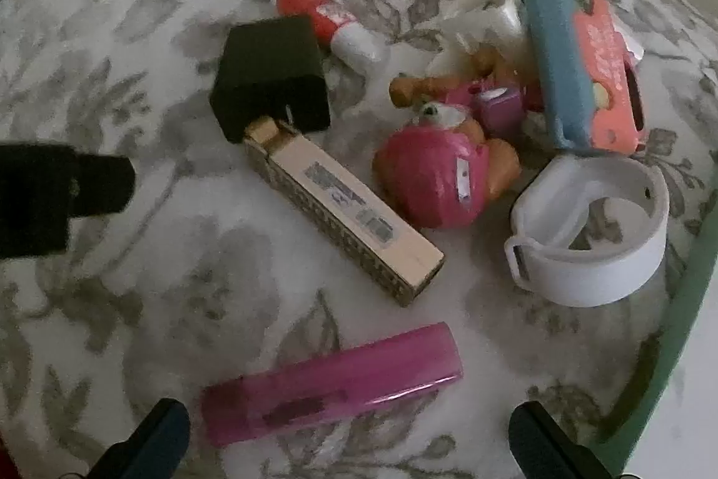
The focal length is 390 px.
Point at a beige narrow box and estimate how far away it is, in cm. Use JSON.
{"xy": [345, 211], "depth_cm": 11.4}
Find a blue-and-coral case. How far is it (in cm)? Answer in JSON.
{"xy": [582, 74], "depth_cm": 9.3}
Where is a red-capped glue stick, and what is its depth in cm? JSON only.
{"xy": [332, 19], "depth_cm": 14.1}
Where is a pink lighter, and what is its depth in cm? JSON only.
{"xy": [332, 391], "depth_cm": 11.1}
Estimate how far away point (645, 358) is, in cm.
11.3
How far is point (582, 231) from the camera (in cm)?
13.0
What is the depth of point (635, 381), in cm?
11.0
